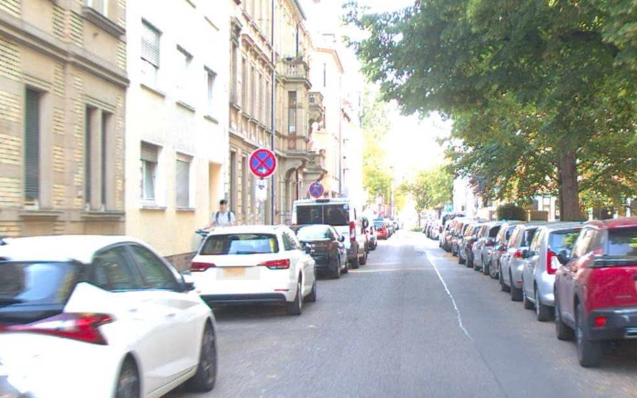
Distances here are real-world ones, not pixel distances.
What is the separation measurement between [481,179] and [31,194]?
4446 cm

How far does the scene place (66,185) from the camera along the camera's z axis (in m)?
19.4

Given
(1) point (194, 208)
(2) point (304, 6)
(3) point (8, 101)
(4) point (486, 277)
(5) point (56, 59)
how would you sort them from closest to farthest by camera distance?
(3) point (8, 101) → (5) point (56, 59) → (4) point (486, 277) → (1) point (194, 208) → (2) point (304, 6)

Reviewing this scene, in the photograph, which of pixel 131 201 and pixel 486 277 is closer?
pixel 131 201

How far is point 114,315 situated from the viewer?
23.5 ft

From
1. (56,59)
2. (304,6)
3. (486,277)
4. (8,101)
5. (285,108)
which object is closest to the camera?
(8,101)

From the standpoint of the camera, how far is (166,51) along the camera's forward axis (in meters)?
26.6

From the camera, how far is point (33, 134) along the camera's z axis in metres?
18.3

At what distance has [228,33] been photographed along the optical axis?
115 feet

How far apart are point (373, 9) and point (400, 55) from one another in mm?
1548

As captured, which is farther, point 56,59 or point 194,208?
point 194,208

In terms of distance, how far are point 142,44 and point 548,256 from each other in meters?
12.1

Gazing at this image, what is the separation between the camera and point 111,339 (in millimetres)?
7038

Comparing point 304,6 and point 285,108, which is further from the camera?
point 304,6

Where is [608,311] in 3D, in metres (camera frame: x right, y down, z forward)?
(3.02, 1.13, 10.63)

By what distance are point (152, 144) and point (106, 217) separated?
4.57 meters

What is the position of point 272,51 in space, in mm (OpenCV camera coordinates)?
(-2021, -6313, 47438)

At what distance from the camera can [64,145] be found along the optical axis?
19.3 m

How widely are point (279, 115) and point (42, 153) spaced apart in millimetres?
32333

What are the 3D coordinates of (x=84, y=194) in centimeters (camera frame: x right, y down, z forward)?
(-433, -8, 2007)

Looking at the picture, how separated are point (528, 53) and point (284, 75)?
82.2 ft

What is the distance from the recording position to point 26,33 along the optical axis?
17.2 meters

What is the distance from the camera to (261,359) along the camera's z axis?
11.9 meters
